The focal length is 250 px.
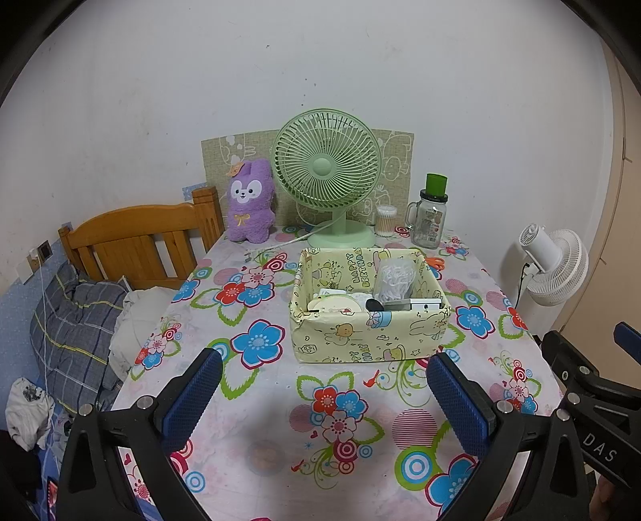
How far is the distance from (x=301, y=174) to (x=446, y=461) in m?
0.508

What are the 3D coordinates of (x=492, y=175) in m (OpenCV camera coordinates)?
(0.537, -0.331, 0.591)

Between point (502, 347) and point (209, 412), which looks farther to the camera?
point (502, 347)

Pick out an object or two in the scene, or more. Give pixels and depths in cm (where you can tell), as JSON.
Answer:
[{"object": "light bag", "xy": [395, 281], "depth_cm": 37.2}, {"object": "box", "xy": [367, 309]}]

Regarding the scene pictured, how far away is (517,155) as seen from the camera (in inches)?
21.13

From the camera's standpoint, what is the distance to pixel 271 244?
0.619 m

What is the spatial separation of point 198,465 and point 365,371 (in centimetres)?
25.1

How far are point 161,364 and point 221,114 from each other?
2.050 ft

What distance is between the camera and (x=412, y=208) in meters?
0.579

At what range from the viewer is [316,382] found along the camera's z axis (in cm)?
30.7

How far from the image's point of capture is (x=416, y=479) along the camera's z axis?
189mm

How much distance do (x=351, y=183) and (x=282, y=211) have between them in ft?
1.008

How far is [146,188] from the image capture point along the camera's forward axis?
0.629m

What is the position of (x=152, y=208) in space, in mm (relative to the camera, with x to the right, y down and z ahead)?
(-557, -234, 638)

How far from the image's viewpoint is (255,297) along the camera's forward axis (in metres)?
0.451

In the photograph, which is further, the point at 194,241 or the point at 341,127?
the point at 194,241

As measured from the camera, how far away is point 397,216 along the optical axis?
69.0 cm

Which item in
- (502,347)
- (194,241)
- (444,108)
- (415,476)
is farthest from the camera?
(194,241)
